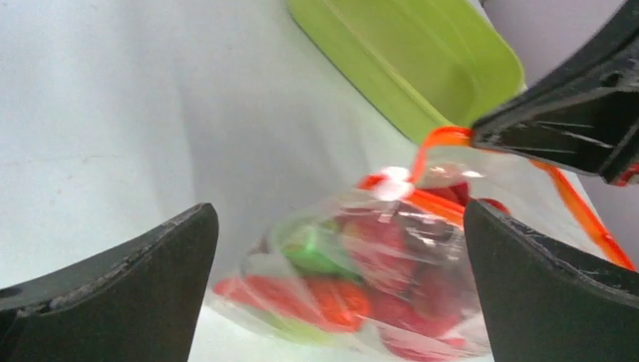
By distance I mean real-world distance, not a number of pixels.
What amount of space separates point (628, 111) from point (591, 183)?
0.632 m

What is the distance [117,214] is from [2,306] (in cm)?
33.1

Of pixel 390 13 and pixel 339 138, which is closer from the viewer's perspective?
pixel 339 138

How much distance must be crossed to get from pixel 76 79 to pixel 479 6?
31.21 inches

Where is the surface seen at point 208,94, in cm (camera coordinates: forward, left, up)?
(46.7, 11.9, 9.4)

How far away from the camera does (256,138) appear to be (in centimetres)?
46.6

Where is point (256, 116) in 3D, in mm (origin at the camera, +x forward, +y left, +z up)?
(480, 69, 72)

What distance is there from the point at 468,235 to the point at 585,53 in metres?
0.153

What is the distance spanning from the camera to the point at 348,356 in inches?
15.70

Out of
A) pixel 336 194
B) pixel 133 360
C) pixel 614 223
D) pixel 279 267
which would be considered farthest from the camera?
pixel 614 223

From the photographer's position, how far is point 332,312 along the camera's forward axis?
28.3cm

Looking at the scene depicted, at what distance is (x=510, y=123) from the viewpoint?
0.788 feet

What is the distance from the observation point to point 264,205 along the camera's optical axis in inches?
17.08

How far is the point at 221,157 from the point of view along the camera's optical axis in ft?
1.440

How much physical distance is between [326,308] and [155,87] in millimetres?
295

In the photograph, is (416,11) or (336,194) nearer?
(336,194)

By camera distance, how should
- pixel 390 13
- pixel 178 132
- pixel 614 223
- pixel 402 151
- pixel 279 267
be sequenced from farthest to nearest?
pixel 614 223, pixel 390 13, pixel 402 151, pixel 178 132, pixel 279 267

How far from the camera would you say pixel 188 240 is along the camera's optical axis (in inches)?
4.95

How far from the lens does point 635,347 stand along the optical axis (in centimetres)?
6.1

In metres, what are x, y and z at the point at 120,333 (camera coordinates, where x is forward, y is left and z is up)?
(0.089, 0.040, -0.030)

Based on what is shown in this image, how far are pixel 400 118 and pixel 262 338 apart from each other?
12.35 inches

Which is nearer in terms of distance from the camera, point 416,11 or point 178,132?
point 178,132

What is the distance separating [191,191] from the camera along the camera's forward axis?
1.339 feet
